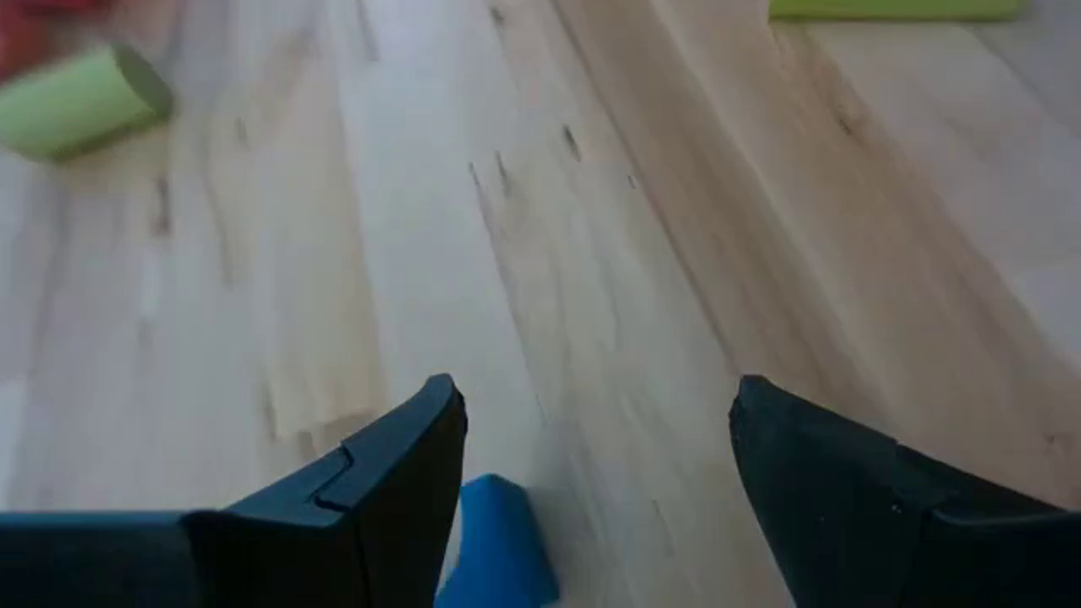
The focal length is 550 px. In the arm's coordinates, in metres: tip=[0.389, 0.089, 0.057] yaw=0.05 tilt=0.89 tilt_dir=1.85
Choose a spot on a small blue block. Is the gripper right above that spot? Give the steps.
Small blue block: at (504, 576)
Going straight down, the gripper lands at: (630, 457)
Error right in the picture: about -0.027 m
Error up in the picture: about -0.030 m
Picture right, in the arm's axes = (cos(yaw), sin(yaw)) = (cos(0.05), sin(0.05)) = (0.999, 0.050)
Picture up, in the arm's axes = (-sin(yaw), cos(yaw)) = (-0.050, 0.999)
Move = error right * picture right + error up * picture up = -0.027 * (0.999, 0.050) + (-0.030) * (-0.050, 0.999) = (-0.025, -0.031) m
Target = tip + move = (0.389, 0.089) + (-0.025, -0.031) = (0.364, 0.058) m
Length of the move = sqrt((-0.025)^2 + (-0.031)^2) = 0.040 m
Lined up (within 0.02 m)? 0.040 >= 0.02, so no
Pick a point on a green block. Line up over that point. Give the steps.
Green block: at (98, 95)
Going straight down, the gripper lands at: (630, 457)
Error right in the picture: about -0.201 m
Error up in the picture: about 0.150 m
Picture right, in the arm's axes = (cos(yaw), sin(yaw)) = (cos(0.05), sin(0.05)) = (0.999, 0.050)
Picture up, in the arm's axes = (-sin(yaw), cos(yaw)) = (-0.050, 0.999)
Move = error right * picture right + error up * picture up = -0.201 * (0.999, 0.050) + 0.150 * (-0.050, 0.999) = (-0.208, 0.140) m
Target = tip + move = (0.389, 0.089) + (-0.208, 0.140) = (0.181, 0.229) m
Length of the move = sqrt((-0.208)^2 + 0.140^2) = 0.251 m
Lined up before the move (within 0.02 m)? 0.251 >= 0.02, so no
